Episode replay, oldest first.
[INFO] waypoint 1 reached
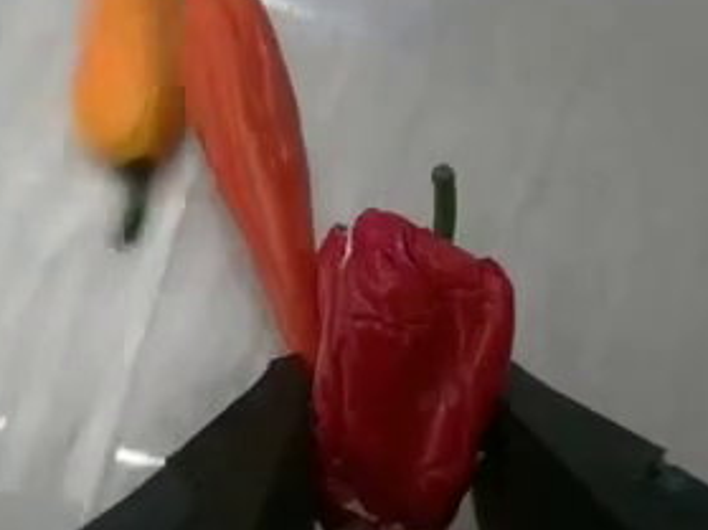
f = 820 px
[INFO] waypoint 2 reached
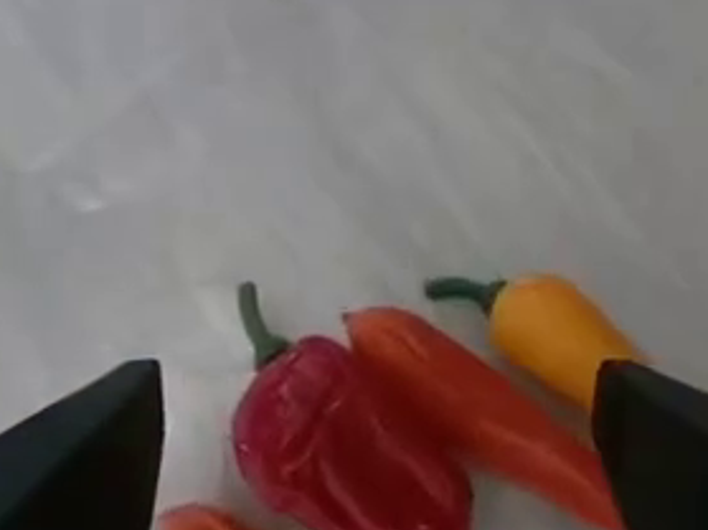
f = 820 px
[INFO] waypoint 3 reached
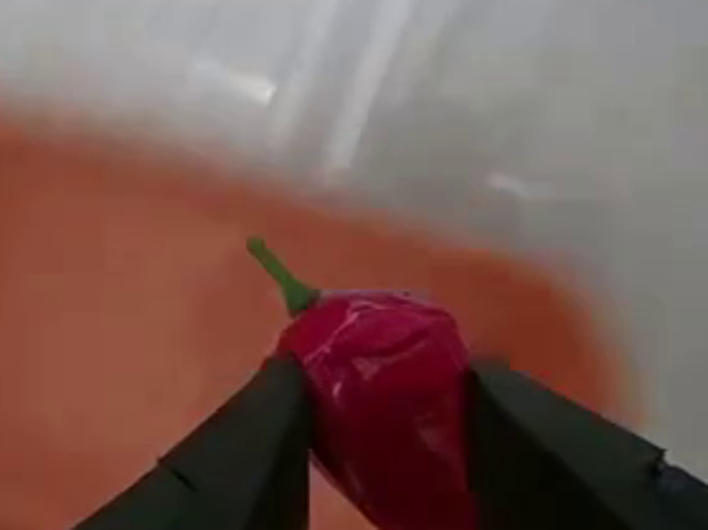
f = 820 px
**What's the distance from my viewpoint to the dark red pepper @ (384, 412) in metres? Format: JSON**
{"answer_m": 0.104}

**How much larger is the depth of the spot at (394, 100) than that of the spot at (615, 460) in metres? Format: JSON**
{"answer_m": 0.148}

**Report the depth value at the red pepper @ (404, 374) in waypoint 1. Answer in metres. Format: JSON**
{"answer_m": 0.091}

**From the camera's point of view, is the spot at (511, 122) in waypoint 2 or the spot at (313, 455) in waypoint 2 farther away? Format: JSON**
{"answer": "spot at (511, 122) in waypoint 2"}

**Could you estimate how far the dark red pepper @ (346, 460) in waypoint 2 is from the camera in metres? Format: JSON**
{"answer_m": 0.113}

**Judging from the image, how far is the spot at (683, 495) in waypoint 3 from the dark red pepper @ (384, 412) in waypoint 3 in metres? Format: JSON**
{"answer_m": 0.042}

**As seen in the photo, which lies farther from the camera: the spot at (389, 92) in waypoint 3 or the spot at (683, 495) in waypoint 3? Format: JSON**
{"answer": "spot at (389, 92) in waypoint 3"}

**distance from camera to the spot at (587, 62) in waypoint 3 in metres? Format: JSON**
{"answer_m": 0.219}

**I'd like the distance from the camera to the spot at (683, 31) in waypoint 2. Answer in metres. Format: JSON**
{"answer_m": 0.148}

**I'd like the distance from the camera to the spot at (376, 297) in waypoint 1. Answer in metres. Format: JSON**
{"answer_m": 0.092}

